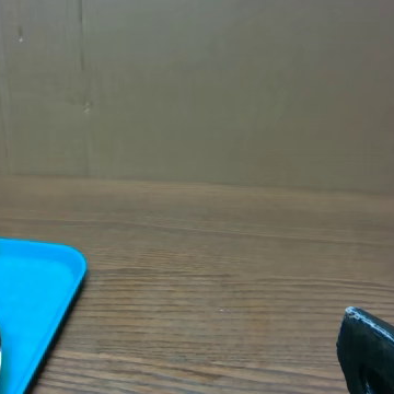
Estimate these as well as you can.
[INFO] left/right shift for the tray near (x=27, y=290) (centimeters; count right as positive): -14.2
